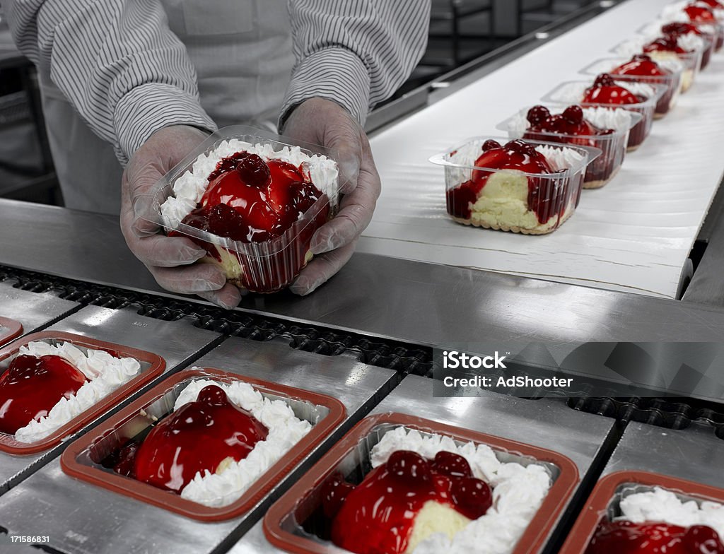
Operator: distance from camera to the packaged dessert at (204, 443)?
[A] 63.6 centimeters
[B] 39.0 centimeters
Robot: A
Operator: distance from camera to the latex glove at (355, 191)?
[A] 21.8 centimeters
[B] 11.3 centimeters
[C] 42.3 centimeters
[D] 82.0 centimeters
Robot: D
Operator: distance from camera to the glazed cherry dessert at (258, 216)?
[A] 138.5 centimeters
[B] 478.4 centimeters
[C] 257.4 centimeters
[D] 74.5 centimeters
Robot: D
